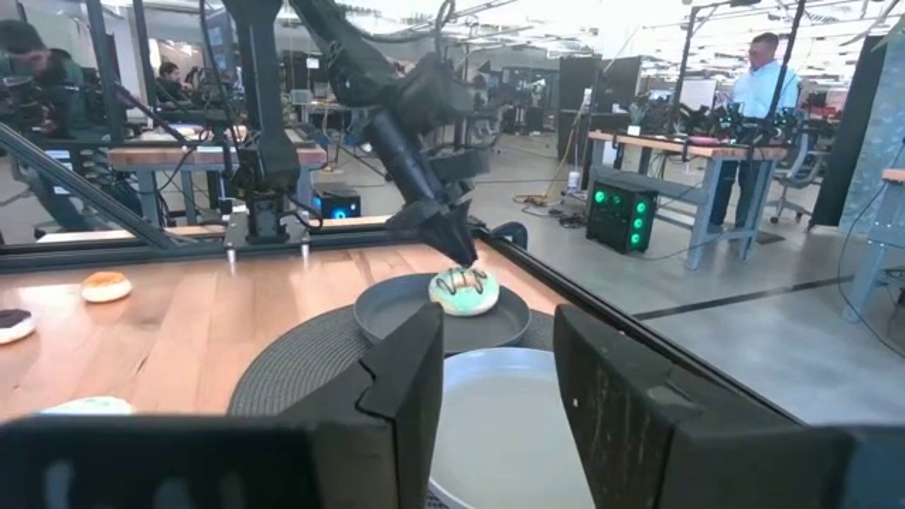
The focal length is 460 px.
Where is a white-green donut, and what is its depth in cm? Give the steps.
Location: (464, 293)
Edges: (429, 291), (499, 291)
Size in pixels = 499 - 429 = 70 px
True size ≈ 8.2 cm
Depth = focal length * true size / size in pixels = 460 * 8.2 / 70 = 53.9 cm
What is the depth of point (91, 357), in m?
0.428
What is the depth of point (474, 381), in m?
0.407
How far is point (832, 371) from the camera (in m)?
2.079
